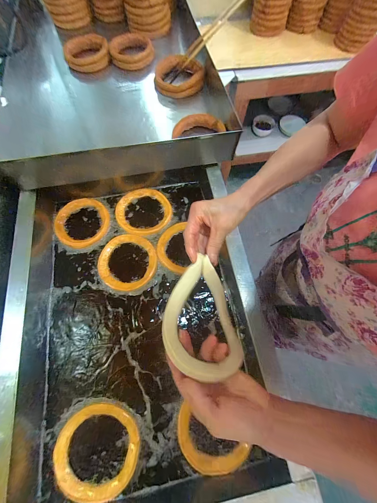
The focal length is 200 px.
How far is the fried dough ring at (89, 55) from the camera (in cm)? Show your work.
Endpoints: (63, 53), (109, 53)
Real span ~ 17.3 cm
Span in pixels = 109 - 63 = 46 px
Depth = focal length * real span / span in pixels = 200 * 17.3 / 46 = 75.2 cm
